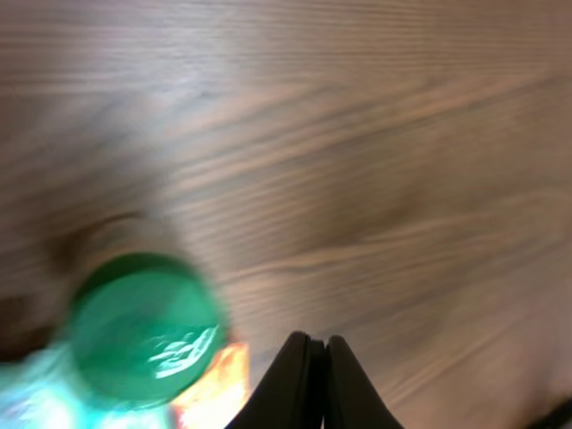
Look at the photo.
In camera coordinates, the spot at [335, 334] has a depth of 12.7 inches.
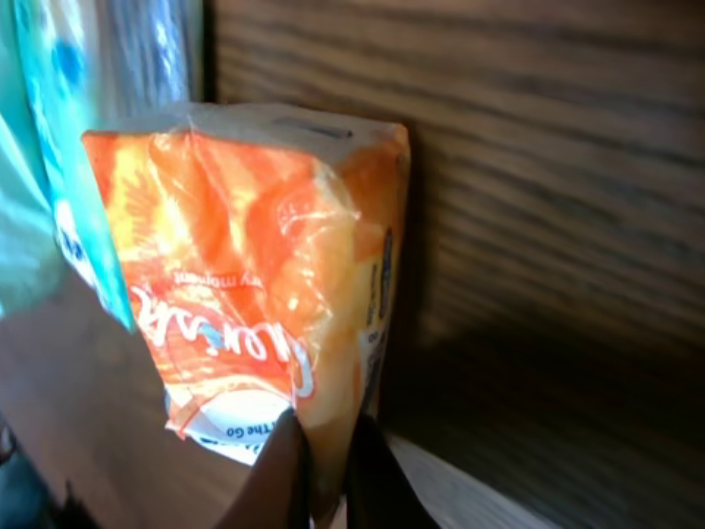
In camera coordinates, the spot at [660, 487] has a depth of 2.7 inches.
